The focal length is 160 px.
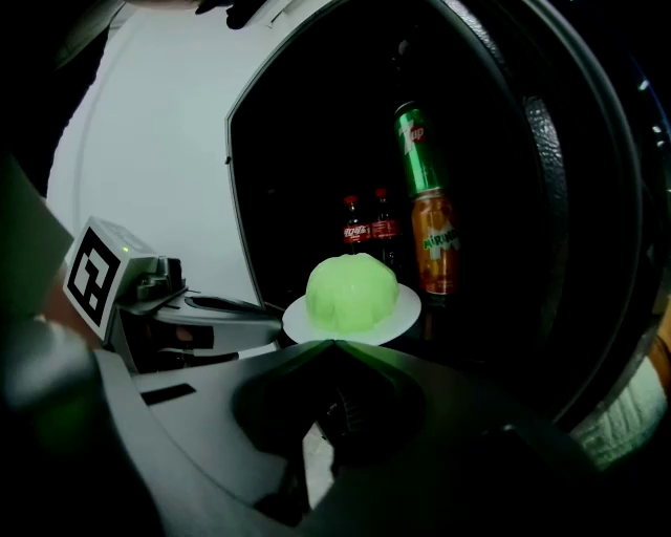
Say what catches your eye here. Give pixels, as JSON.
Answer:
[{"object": "cabbage", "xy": [350, 294]}, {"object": "green can", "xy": [417, 136]}, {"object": "orange drink", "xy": [435, 244]}, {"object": "plate", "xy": [408, 307]}]

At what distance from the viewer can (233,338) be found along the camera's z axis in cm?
11.6
